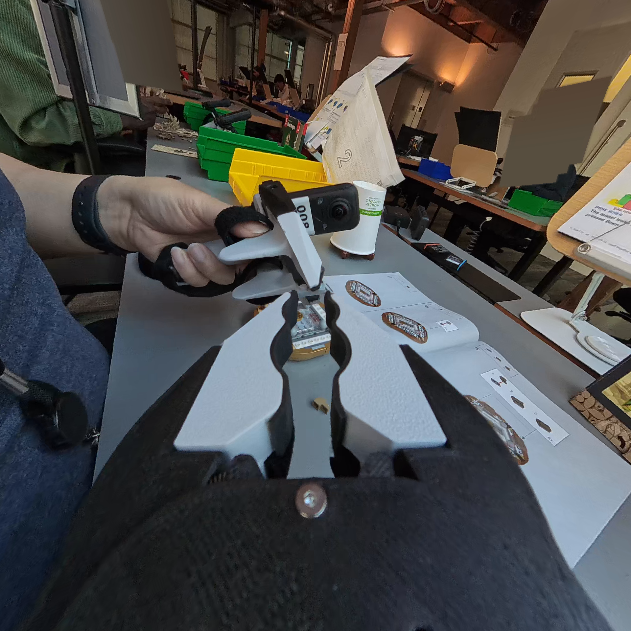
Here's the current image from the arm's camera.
[INFO] range to pixel (35, 353): 17.0 centimetres
[INFO] depth at pixel (566, 66): 344.9 centimetres
[INFO] pixel (509, 437) observed depth: 26.5 centimetres
[INFO] depth reading for pixel (175, 140): 105.7 centimetres
[INFO] distance from pixel (509, 437) to pixel (35, 353): 39.8 centimetres
